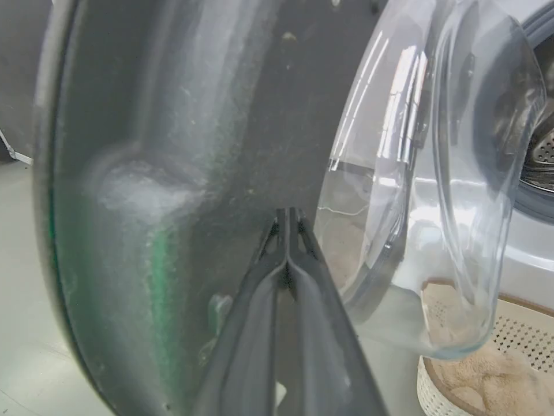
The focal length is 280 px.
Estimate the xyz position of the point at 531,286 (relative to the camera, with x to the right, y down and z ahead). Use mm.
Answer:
(452, 141, 463)

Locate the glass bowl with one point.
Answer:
[435,173]

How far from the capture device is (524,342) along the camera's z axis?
49.9 centimetres

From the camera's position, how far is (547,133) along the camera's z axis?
24.47 inches

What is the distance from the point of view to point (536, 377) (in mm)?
398

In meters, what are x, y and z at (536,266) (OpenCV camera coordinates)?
(0.441, 0.100, 0.440)

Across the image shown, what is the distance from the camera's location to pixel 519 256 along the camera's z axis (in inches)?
17.93

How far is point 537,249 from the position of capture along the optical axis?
0.44 m

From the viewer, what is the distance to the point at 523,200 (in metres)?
0.42

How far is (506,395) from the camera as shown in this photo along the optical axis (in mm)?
405

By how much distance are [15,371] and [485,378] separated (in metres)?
0.93

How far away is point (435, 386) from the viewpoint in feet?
1.38
